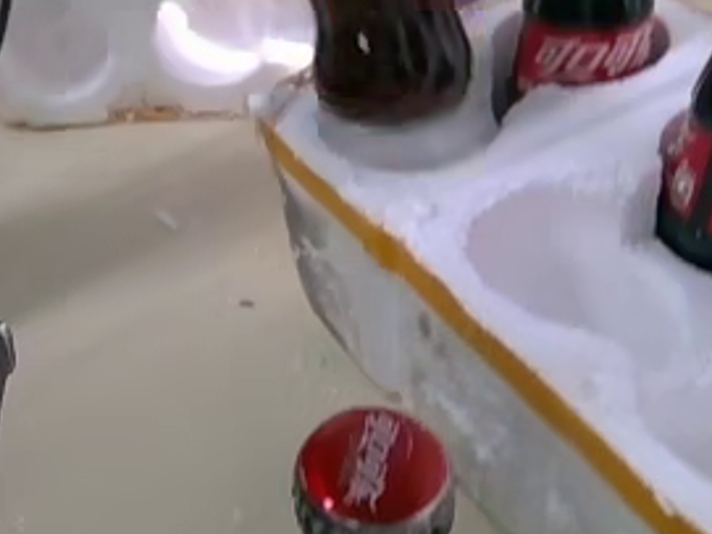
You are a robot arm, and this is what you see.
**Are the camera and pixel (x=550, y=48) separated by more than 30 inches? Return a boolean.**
False

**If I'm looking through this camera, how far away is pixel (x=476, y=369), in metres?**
0.318 metres.

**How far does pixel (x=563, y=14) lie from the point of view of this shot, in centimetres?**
39.2 centimetres.

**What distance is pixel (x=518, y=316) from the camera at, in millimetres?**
311 millimetres.

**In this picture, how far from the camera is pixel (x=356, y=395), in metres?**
0.417 metres.

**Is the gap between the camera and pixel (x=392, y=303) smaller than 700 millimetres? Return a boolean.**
True

